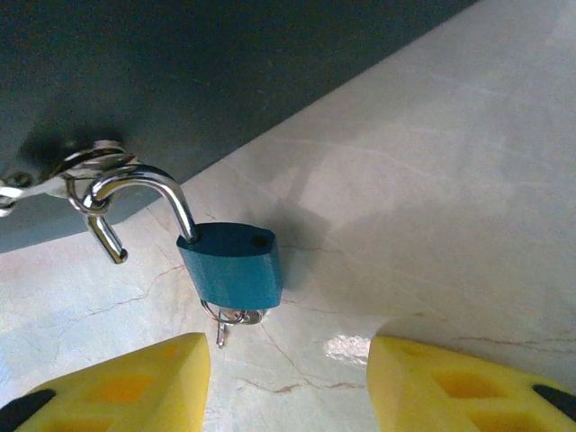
How would the gripper need to translate, in its own coordinates, for its tips to touch the box at [179, 72]?
(A) left 1.8 centimeters, then down 6.8 centimeters, then back 0.8 centimeters
(B) left 1.8 centimeters, then up 6.8 centimeters, then back 0.8 centimeters
Answer: (B)
